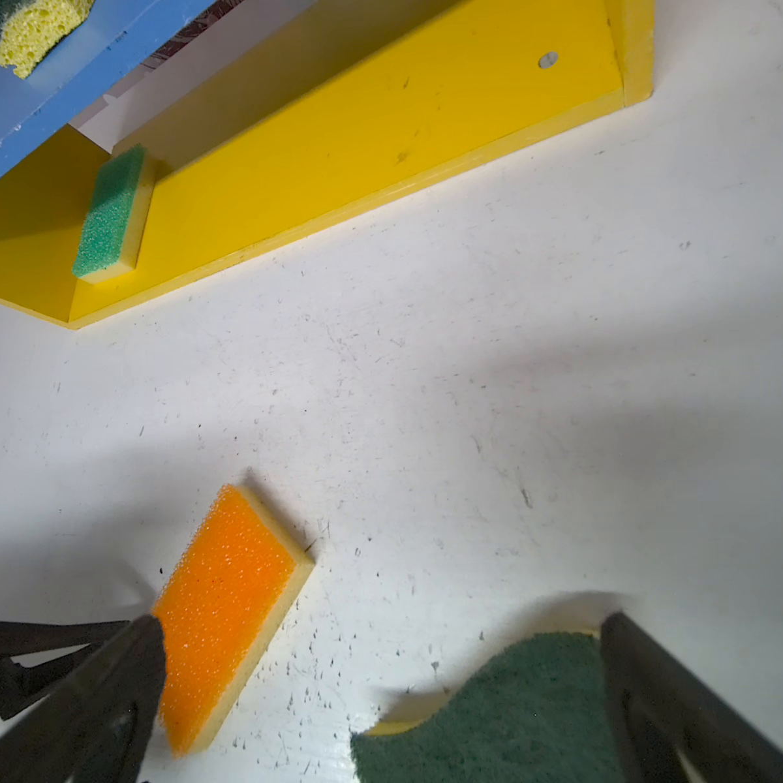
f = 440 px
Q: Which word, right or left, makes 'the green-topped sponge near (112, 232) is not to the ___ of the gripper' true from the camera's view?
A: right
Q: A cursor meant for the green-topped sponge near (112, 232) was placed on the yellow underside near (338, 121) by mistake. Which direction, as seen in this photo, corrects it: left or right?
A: left
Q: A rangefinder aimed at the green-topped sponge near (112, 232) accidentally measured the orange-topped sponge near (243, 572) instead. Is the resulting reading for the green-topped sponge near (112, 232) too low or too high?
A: too low
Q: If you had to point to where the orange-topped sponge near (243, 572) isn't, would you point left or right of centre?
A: right
